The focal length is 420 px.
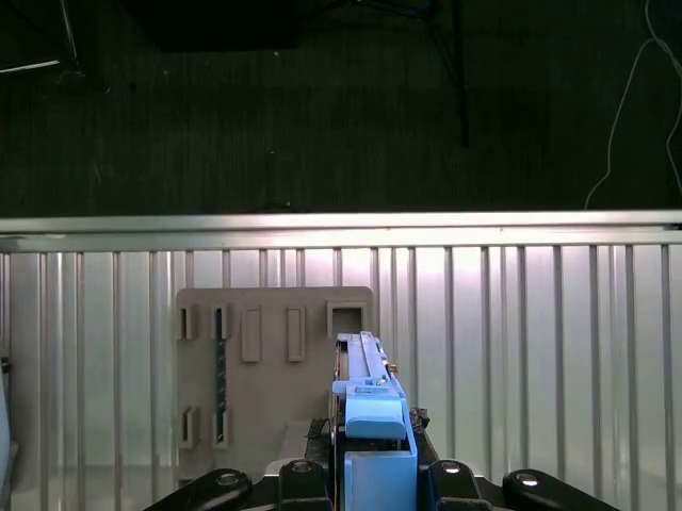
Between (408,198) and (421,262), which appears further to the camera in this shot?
(408,198)

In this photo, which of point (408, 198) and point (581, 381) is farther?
point (408, 198)

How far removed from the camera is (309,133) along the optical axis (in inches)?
49.73

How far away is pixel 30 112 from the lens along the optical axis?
125.7 cm

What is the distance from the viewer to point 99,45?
1.266 metres

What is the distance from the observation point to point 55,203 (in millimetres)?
1256

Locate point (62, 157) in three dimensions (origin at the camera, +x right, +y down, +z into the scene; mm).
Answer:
(-834, -315, 1257)

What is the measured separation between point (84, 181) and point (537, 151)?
1.366 m

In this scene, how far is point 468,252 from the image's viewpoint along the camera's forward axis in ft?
1.491

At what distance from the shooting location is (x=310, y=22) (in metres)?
1.274

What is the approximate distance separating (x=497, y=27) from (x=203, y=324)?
4.256ft

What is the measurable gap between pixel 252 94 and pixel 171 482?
3.640 feet

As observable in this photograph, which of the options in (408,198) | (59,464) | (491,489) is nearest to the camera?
(491,489)

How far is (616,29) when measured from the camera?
4.217ft

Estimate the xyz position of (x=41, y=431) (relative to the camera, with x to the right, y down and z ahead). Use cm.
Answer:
(-31.8, 18.2, 44.5)

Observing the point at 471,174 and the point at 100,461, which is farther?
the point at 471,174

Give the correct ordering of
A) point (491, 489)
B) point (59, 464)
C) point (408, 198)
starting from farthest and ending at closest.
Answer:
point (408, 198), point (59, 464), point (491, 489)

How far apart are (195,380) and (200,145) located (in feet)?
3.236

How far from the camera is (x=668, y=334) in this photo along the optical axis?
1.492 ft

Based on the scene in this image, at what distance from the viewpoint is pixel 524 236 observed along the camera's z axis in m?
0.454

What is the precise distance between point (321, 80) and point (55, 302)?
40.99 inches

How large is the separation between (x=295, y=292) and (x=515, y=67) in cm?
118.6

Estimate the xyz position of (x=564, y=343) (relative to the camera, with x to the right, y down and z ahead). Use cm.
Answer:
(24.3, 8.9, 45.4)
